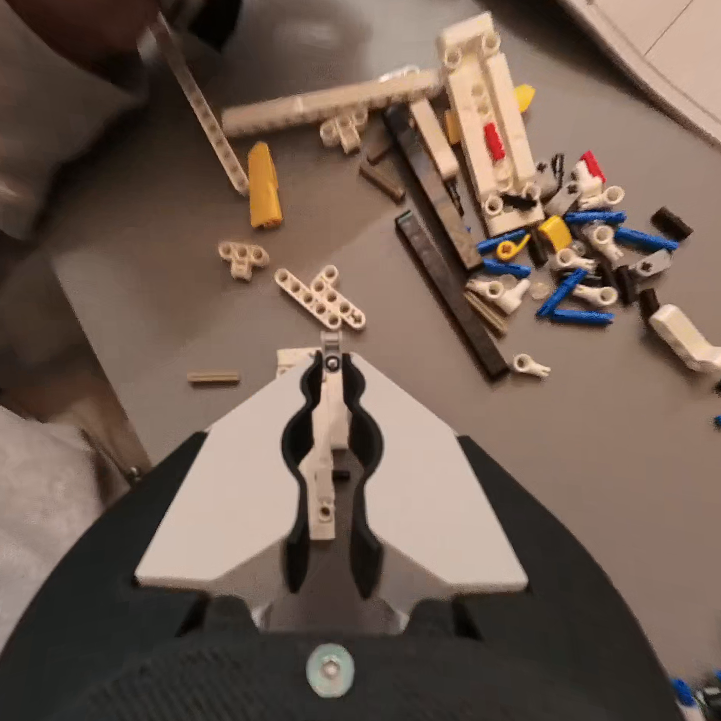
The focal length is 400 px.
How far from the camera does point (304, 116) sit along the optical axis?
0.649 ft

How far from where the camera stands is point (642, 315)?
18.5 centimetres

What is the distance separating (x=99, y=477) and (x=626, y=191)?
0.328m

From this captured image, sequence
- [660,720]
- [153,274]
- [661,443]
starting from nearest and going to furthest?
1. [660,720]
2. [661,443]
3. [153,274]

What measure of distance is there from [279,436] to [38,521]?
0.191 m

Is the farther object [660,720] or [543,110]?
[543,110]

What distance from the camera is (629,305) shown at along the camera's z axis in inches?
7.34

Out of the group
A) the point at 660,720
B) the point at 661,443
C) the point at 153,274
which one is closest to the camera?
the point at 660,720

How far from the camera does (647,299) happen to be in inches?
7.16

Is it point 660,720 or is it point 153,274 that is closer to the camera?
point 660,720

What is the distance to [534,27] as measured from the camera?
8.00 inches

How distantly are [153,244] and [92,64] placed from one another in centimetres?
7.6

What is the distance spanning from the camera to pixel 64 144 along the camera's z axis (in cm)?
18.8

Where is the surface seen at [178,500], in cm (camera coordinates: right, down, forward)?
(-3.5, 2.7, 7.3)

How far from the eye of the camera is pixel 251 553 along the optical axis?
2.51 inches

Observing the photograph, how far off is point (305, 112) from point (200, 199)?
0.066 m

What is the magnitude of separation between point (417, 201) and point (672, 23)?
124 mm

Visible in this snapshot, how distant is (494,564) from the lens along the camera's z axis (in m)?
0.065

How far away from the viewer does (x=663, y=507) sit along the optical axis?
176 mm

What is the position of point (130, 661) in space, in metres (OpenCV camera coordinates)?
(-0.029, 0.038, 0.045)

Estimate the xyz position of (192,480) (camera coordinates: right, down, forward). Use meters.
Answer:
(-0.034, 0.025, 0.077)

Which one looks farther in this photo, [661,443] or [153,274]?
[153,274]

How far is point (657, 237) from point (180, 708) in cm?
22.1
